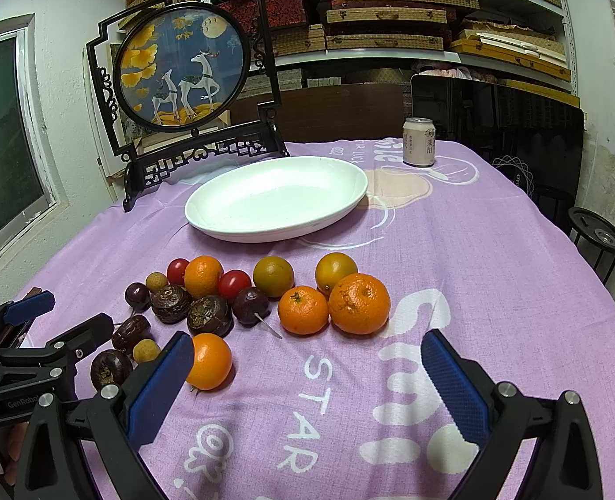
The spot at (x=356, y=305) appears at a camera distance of 0.18 m.
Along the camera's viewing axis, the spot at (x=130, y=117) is 0.45 m out.
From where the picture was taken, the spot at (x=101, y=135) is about 1.06 m away.
